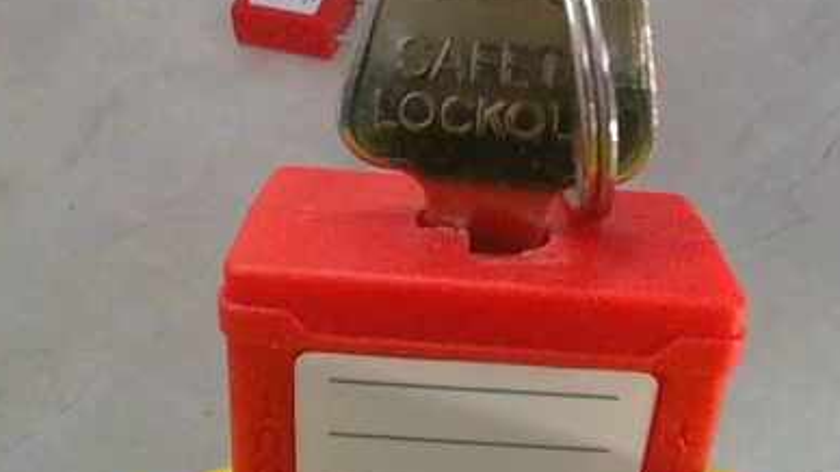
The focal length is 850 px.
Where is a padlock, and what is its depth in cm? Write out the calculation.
Position in the image: (475, 421)
Opposite edges: (227, 276), (743, 311)
Size in pixels = sqrt((743 - 227)^2 + (311 - 276)^2) = 517 px
Physical size ≈ 3.7 cm
Depth = focal length * physical size / size in pixels = 850 * 3.7 / 517 = 6.1 cm
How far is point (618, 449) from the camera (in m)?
0.06
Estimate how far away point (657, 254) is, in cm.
6.5
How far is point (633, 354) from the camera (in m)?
0.06
